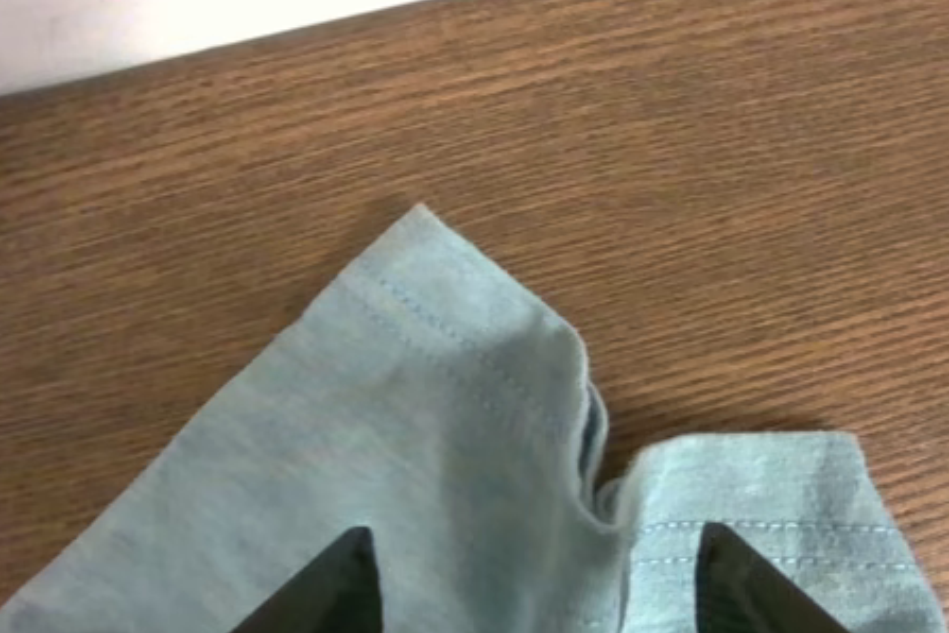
Distance from the jaw tips to the cloth at <406, 423> along the approach axis, in cm? Just the number.
3.4
how far sideways is the cloth at <406, 423> from the tool tip
Report lengths in cm.
left: 2.5
